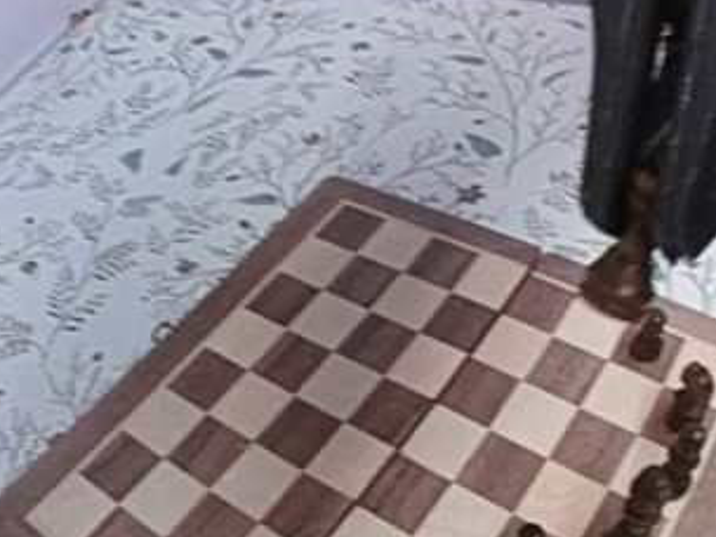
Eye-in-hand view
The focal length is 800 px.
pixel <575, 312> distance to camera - 389 millimeters
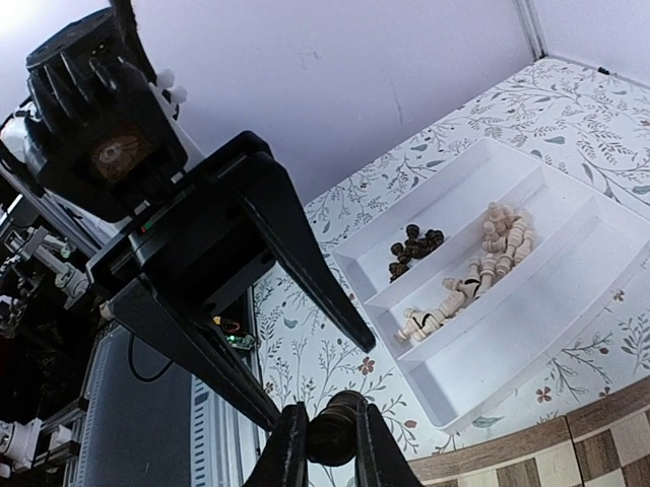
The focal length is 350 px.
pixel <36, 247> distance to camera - 652 millimeters
